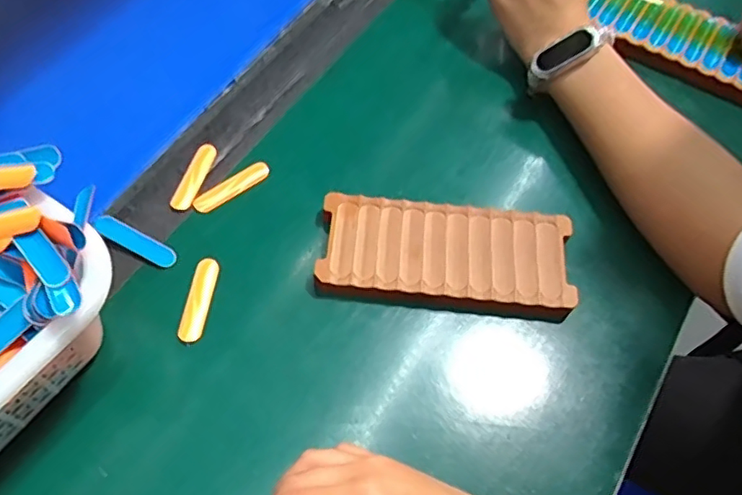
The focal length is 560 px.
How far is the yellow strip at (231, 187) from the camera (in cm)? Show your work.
Edges: (194, 210), (268, 166)
Actual span ≈ 6.5 cm
Span in pixels = sqrt((268 - 194)^2 + (210 - 166)^2) = 86 px
Depth = focal length * actual span / span in pixels = 560 * 6.5 / 86 = 42.3 cm
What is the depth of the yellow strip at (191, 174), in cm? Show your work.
Edges: (212, 144), (177, 211)
Actual span ≈ 5.8 cm
Span in pixels = sqrt((212 - 177)^2 + (211 - 144)^2) = 76 px
Depth = focal length * actual span / span in pixels = 560 * 5.8 / 76 = 42.7 cm
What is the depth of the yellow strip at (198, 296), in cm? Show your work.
Edges: (211, 257), (186, 344)
Actual span ≈ 6.1 cm
Span in pixels = sqrt((211 - 186)^2 + (344 - 257)^2) = 91 px
Depth = focal length * actual span / span in pixels = 560 * 6.1 / 91 = 37.5 cm
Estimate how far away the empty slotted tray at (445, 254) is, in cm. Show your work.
Edges: (316, 261), (577, 291)
Actual span ≈ 18.5 cm
Span in pixels = sqrt((577 - 316)^2 + (291 - 261)^2) = 263 px
Depth = focal length * actual span / span in pixels = 560 * 18.5 / 263 = 39.4 cm
